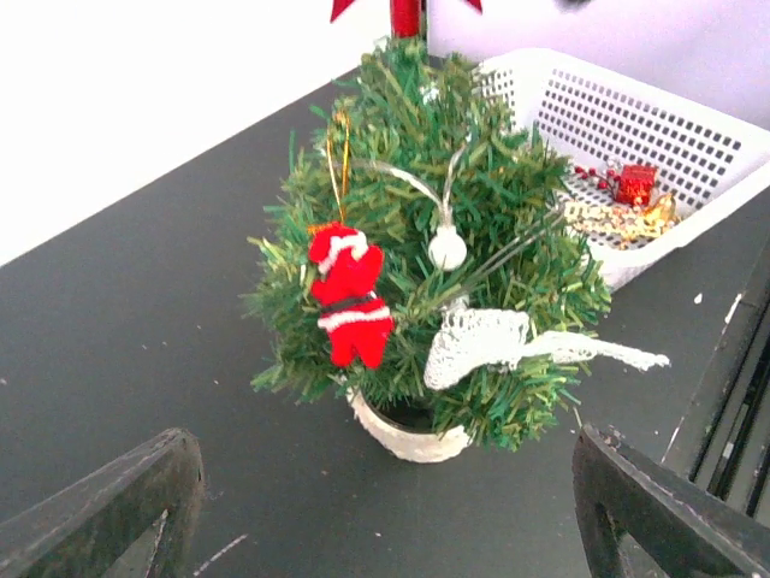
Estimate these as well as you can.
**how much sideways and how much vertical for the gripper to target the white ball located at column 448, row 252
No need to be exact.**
22 mm to the right and 5 mm up to line up with the white ball located at column 448, row 252.

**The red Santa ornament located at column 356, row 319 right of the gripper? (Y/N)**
N

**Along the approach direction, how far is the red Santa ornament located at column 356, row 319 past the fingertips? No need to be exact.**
Roughly 83 mm ahead of the tips.

